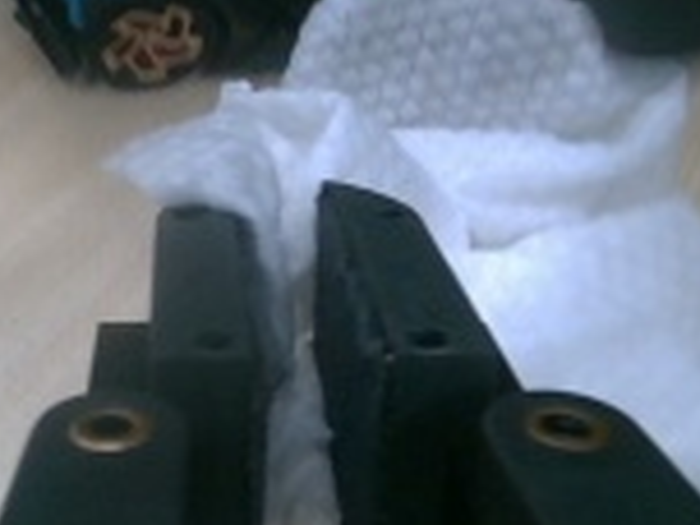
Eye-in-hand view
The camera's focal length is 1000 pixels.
Need depth of the surface at 39,320 from the camera.
0.141 metres
I'd like to know which is nearer the camera: the surface at 16,232 or the surface at 223,435.
the surface at 223,435
Would you say the surface at 209,177 lies more than 0.04 metres from where the camera is? (Y/N)
Y
What's the as-the-crow-flies distance from the surface at 57,255 to the surface at 209,177?
0.056 metres
Compare the surface at 283,264 with the surface at 57,255: which one is closer to the camera?
the surface at 283,264
So how far away from us is the surface at 158,513 in this picture?
0.061 metres
